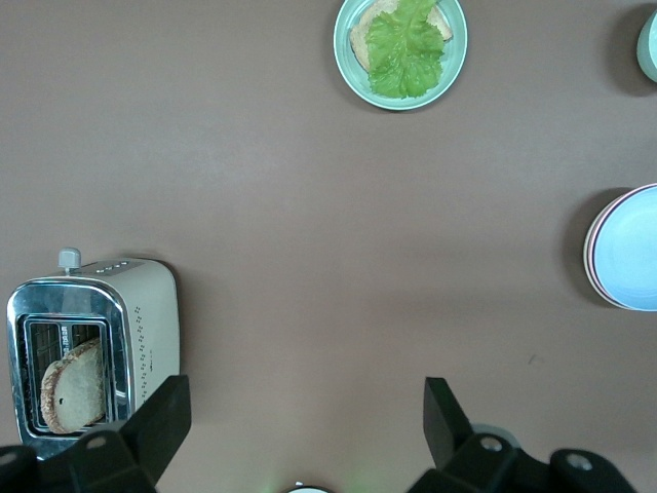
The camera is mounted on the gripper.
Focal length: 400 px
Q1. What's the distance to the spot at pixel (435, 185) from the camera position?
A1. ~64cm.

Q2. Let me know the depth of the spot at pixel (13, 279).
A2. ~66cm.

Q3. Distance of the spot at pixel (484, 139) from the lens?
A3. ~63cm.

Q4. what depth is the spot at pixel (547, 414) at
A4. ~69cm.

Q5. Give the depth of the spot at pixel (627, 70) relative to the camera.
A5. ~62cm.

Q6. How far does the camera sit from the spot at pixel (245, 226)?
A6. ~65cm.

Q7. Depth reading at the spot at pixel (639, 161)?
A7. ~64cm.

